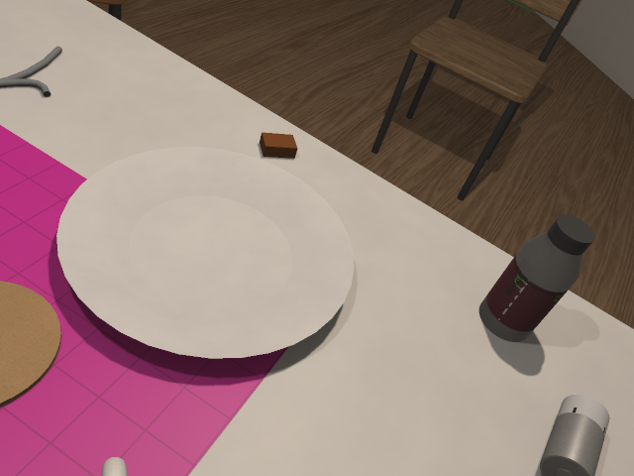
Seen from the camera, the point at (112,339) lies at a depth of 15 inches.
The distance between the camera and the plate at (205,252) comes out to 17 inches.
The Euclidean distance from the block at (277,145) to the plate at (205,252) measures 6 inches.
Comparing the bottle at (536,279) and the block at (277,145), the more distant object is the block.
